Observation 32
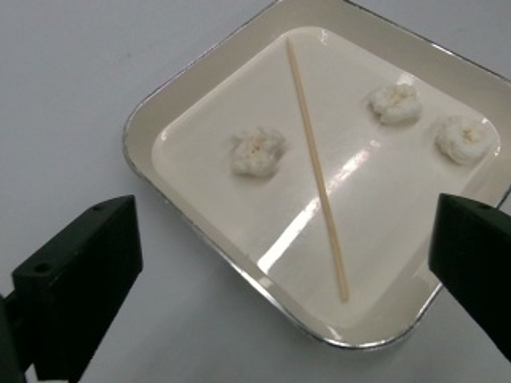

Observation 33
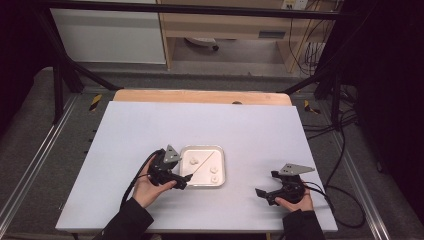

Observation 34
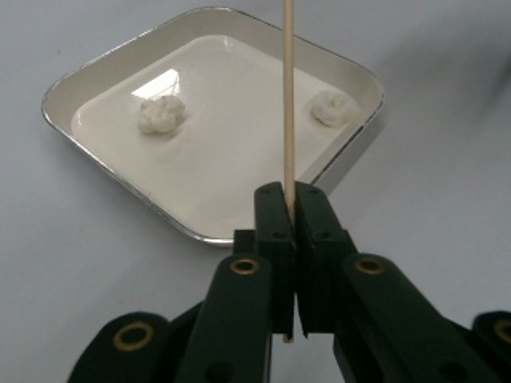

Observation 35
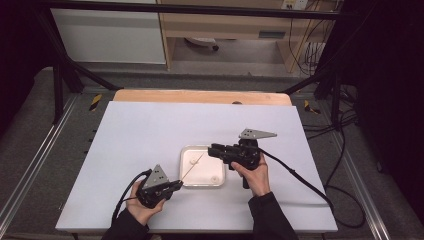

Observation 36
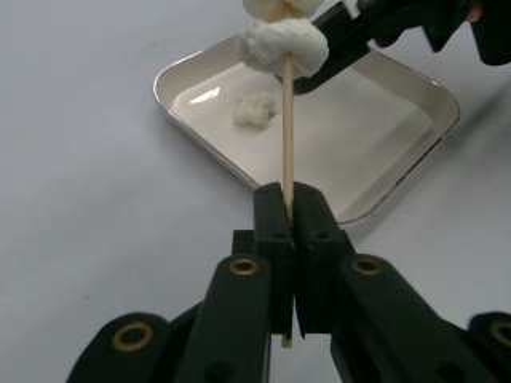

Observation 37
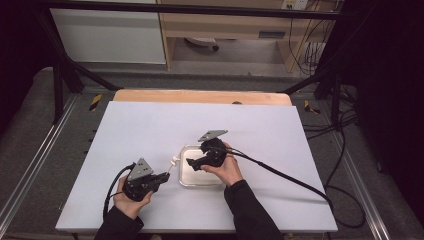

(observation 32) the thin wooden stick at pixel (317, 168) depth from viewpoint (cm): 16
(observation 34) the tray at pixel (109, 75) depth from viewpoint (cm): 21
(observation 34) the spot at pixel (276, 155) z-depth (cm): 19
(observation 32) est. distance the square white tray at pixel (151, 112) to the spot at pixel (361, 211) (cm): 11
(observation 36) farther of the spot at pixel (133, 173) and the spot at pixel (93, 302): spot at pixel (133, 173)
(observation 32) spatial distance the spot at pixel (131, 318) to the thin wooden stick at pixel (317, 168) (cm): 10
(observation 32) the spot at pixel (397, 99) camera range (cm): 17
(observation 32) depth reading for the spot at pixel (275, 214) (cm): 16
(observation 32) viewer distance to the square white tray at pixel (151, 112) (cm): 17
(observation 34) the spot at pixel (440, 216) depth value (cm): 17
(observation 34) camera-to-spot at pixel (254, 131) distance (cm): 20
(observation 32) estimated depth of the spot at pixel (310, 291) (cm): 14
